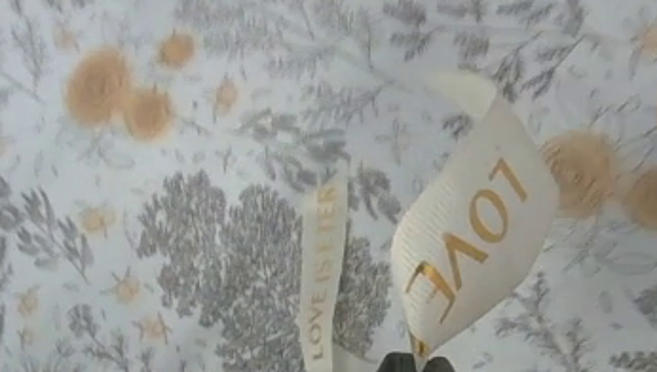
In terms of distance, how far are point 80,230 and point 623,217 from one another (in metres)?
0.298

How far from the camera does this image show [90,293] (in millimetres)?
469

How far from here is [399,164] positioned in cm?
40.4

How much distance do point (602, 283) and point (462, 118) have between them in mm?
104

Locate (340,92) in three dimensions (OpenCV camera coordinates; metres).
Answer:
(0.008, -0.047, 0.427)

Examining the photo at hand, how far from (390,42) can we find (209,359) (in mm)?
186

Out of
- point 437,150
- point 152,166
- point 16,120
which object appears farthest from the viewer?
point 16,120

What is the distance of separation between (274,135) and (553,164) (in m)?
0.148

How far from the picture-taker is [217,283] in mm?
434

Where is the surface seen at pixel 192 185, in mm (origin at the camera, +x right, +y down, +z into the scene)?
(-71, 1, 454)

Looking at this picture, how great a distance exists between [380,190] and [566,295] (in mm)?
105

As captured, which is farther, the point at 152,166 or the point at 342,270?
the point at 152,166

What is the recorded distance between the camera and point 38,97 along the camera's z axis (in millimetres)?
516

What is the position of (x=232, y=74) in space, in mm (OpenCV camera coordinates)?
(-50, -58, 459)

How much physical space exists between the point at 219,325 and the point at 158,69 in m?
0.151

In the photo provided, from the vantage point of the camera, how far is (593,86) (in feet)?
1.215

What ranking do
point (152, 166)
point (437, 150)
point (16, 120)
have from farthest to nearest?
point (16, 120) → point (152, 166) → point (437, 150)

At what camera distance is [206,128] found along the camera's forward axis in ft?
1.505

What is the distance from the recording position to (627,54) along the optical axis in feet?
1.203

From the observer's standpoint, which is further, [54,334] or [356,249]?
[54,334]

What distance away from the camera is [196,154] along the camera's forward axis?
45.7 centimetres

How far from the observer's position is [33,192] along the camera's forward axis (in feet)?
1.647
